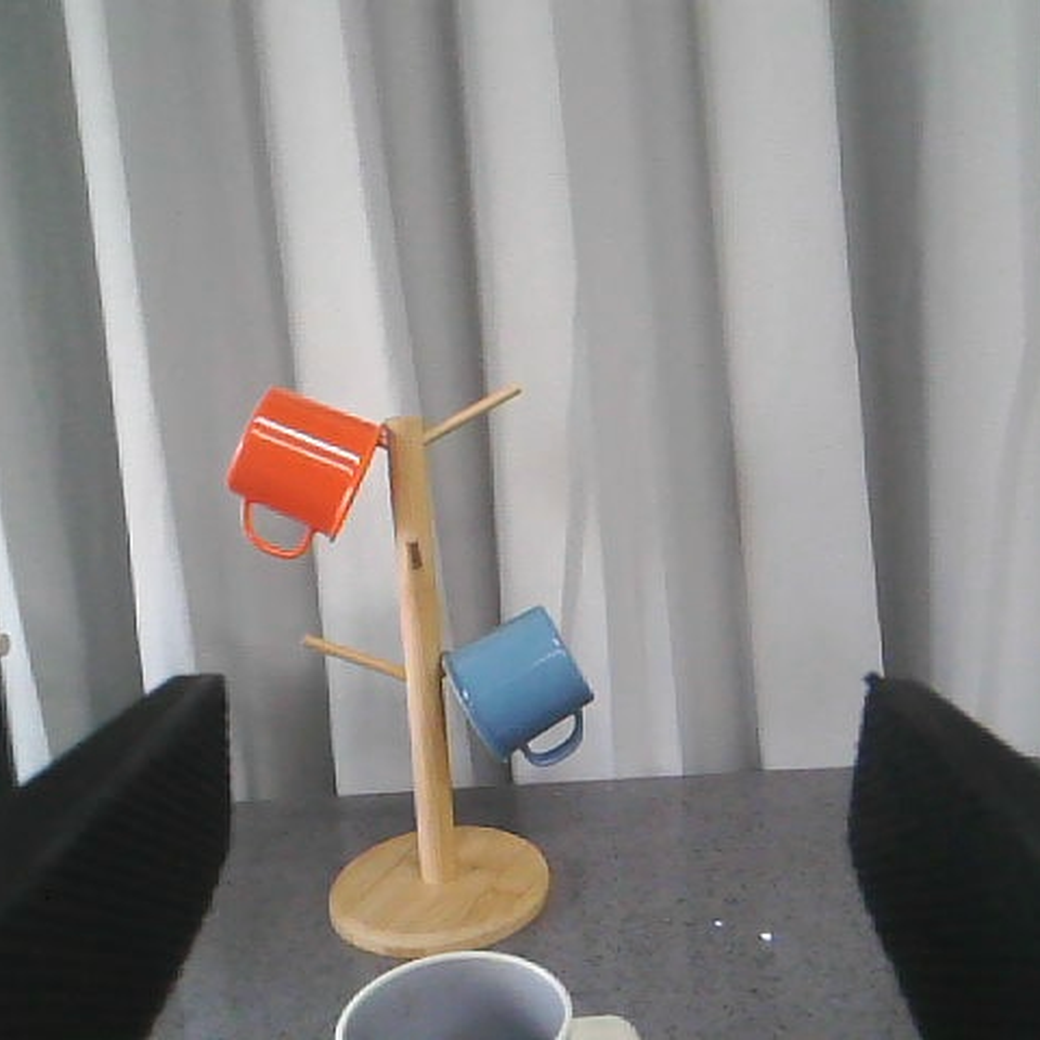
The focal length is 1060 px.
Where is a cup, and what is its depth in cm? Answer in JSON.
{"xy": [304, 453], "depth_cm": 59.2}
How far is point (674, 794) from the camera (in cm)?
77.0
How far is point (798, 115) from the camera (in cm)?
69.9
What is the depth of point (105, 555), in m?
0.816
